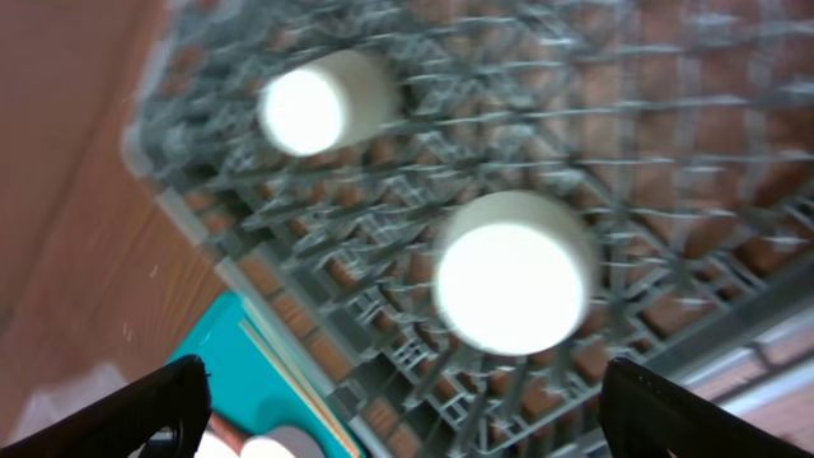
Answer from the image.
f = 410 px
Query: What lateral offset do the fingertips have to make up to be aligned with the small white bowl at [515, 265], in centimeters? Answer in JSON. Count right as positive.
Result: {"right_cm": 6.9}
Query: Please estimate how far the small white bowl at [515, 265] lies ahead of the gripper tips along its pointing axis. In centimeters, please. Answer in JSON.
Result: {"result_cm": 15.2}
